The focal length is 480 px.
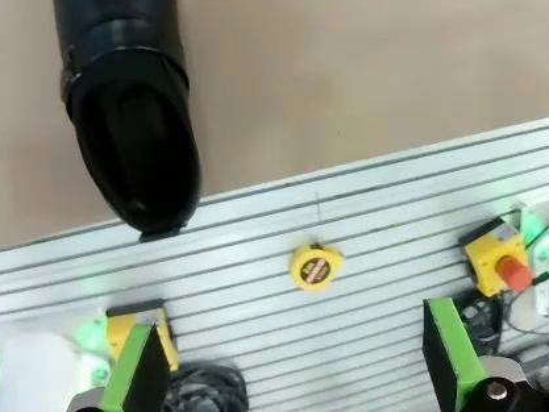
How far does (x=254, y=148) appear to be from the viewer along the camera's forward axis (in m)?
0.380

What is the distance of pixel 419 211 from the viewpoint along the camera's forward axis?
1.995ft

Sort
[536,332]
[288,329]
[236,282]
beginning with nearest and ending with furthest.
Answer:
1. [236,282]
2. [288,329]
3. [536,332]

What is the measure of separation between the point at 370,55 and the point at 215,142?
0.142 metres

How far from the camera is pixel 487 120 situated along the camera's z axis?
0.409 meters

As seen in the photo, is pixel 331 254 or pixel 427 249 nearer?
pixel 331 254

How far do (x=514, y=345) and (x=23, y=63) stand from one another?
837mm

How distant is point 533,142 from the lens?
59.5 centimetres

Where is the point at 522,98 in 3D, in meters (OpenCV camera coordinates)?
(0.235, -0.101, 0.405)

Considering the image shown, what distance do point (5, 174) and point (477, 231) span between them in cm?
58.9

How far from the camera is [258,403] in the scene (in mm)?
717

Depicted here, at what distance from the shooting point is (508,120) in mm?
413

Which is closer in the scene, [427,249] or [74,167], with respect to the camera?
[74,167]

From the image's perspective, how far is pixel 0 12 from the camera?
0.292 m

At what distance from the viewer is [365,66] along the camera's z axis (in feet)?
1.200

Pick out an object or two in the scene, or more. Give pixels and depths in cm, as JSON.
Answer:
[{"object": "tape measure", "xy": [315, 266], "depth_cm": 59.0}]

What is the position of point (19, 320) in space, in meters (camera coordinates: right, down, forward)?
(-0.344, 0.156, 0.570)

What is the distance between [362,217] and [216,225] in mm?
183
